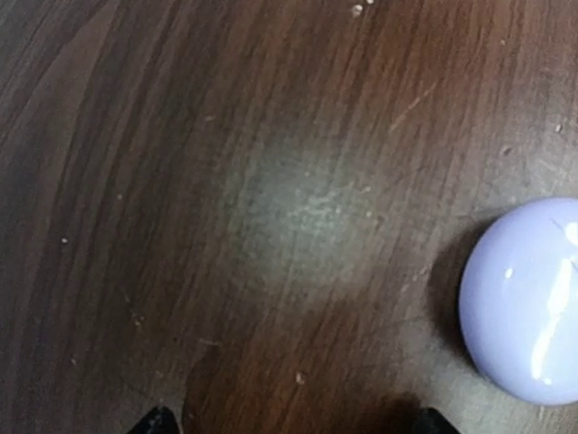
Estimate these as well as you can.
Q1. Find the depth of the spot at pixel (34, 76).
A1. It's 5.1 inches away.

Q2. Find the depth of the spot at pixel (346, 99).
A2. It's 4.4 inches away.

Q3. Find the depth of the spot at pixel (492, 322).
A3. It's 3.3 inches away.

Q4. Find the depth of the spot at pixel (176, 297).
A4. It's 4.3 inches away.

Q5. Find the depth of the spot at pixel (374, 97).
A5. It's 4.4 inches away.

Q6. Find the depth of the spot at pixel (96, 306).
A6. It's 4.4 inches away.

